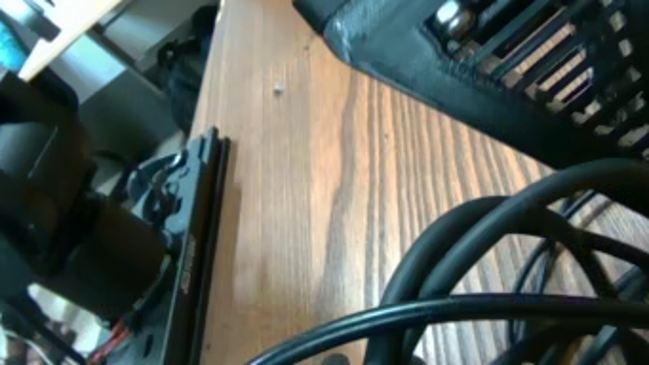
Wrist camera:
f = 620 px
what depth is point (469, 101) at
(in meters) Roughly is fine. 0.11 m
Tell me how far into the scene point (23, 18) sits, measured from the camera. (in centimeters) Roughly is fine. 217 cm
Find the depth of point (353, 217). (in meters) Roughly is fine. 0.35 m
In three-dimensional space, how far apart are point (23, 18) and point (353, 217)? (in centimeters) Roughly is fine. 217 cm
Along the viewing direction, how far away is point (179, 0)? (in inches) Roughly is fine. 91 in
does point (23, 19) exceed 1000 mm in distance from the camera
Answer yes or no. yes
